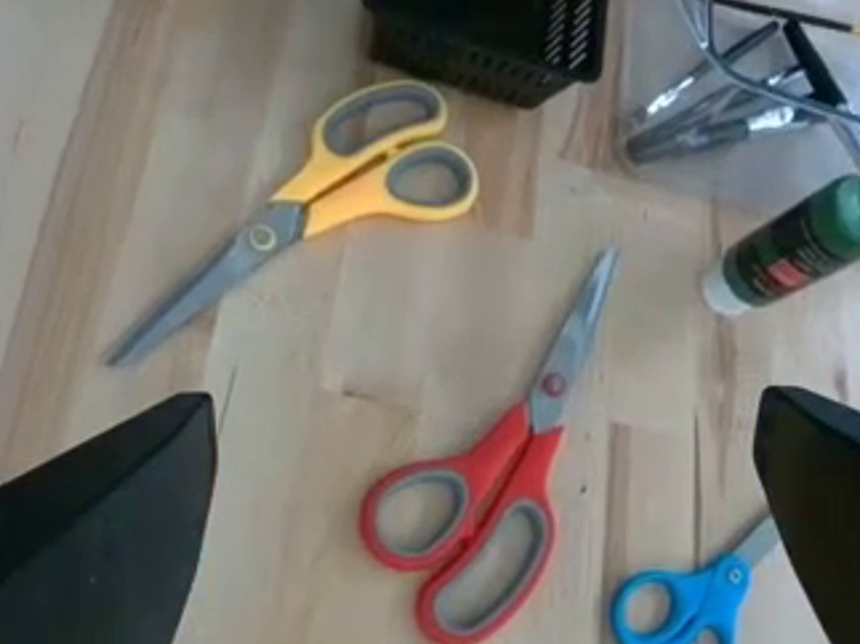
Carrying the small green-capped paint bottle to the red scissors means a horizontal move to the left in the frame.
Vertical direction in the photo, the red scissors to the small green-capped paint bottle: up.
